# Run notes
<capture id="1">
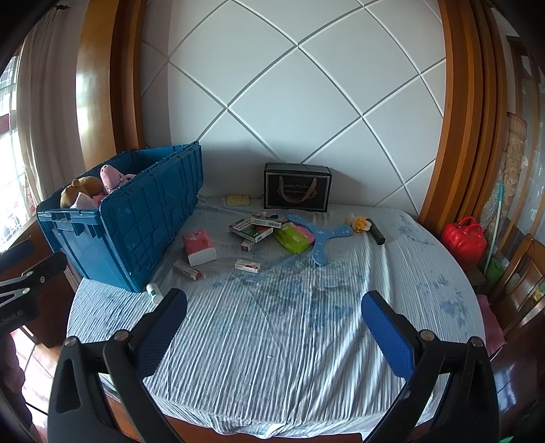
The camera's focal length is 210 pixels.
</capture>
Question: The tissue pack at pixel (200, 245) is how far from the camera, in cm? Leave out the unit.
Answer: 60.9

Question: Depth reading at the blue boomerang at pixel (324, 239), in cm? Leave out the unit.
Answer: 72.3

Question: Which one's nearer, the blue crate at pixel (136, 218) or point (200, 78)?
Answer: blue crate at pixel (136, 218)

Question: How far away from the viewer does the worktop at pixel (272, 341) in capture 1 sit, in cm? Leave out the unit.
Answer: 41.8

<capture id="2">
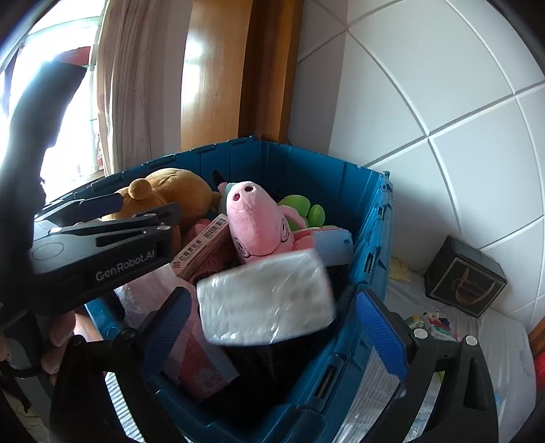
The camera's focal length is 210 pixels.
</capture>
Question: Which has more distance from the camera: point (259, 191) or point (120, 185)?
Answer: point (120, 185)

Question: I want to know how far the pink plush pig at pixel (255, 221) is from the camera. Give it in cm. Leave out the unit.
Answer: 19.0

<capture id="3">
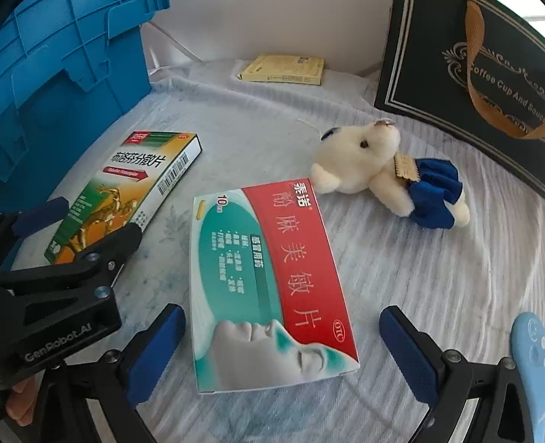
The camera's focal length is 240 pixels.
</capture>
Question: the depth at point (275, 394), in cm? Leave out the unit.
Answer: 8.8

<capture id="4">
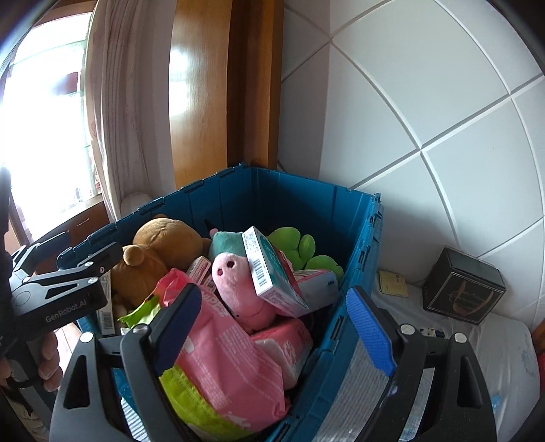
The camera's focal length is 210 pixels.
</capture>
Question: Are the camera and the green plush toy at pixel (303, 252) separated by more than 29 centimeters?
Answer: Yes

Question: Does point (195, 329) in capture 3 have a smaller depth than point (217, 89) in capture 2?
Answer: Yes

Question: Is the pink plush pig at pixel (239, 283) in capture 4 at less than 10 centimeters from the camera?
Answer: No

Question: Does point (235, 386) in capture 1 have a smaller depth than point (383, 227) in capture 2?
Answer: No

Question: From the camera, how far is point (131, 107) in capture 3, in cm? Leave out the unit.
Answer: 26.3

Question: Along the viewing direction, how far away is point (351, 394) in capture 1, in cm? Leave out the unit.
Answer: 29.9

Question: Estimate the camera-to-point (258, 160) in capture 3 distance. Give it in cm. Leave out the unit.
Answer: 17.0

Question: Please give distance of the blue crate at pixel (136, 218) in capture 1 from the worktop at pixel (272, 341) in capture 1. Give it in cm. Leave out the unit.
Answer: 41.6

